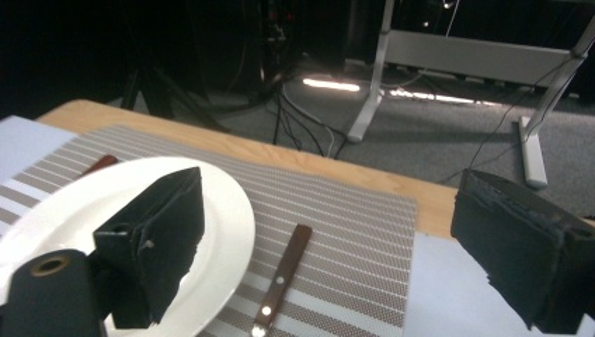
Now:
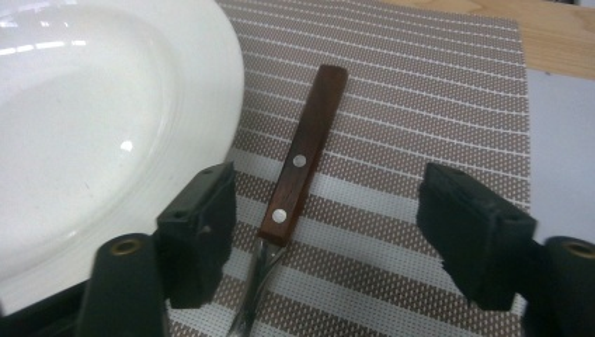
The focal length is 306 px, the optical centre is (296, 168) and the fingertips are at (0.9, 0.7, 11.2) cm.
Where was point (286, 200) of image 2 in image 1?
[271, 302]
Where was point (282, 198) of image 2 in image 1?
[269, 301]
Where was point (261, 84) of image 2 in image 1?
[263, 232]
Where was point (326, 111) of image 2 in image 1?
[298, 250]
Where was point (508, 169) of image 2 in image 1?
[396, 291]
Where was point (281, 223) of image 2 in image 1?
[267, 315]
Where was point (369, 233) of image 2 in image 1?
[315, 325]
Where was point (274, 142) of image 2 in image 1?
[267, 268]
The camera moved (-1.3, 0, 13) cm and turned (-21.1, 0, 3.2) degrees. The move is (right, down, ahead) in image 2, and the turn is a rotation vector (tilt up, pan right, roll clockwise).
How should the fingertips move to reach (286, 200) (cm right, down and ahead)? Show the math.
Same point in image 1: (271, 302)
Lens distortion: small, but the parallax is too slight for a reliable depth
Estimated depth ≈ 13.0 cm
Right of the camera = (x − centre x) × depth ÷ focal length = (286 − 296) × 13.0 ÷ 306 = -0.4 cm
Down from the camera = (y − centre y) × depth ÷ focal length = (200 − 168) × 13.0 ÷ 306 = 1.4 cm
Offset = (right, down, depth) − fingertips = (-0.4, 1.4, 13.0) − (0.9, 0.7, 11.2) = (-1.3, 0.7, 1.8) cm
Between the fingers? maybe
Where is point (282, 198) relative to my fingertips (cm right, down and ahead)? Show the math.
Same point in image 1: (269, 301)
Lens distortion: small, but the parallax is too slight for a reliable depth
Estimated depth ≈ 13.0 cm
Right of the camera = (x − centre x) × depth ÷ focal length = (282 − 296) × 13.0 ÷ 306 = -0.6 cm
Down from the camera = (y − centre y) × depth ÷ focal length = (198 − 168) × 13.0 ÷ 306 = 1.3 cm
Offset = (right, down, depth) − fingertips = (-0.6, 1.3, 13.0) − (0.9, 0.7, 11.2) = (-1.5, 0.6, 1.8) cm
Between the fingers? maybe
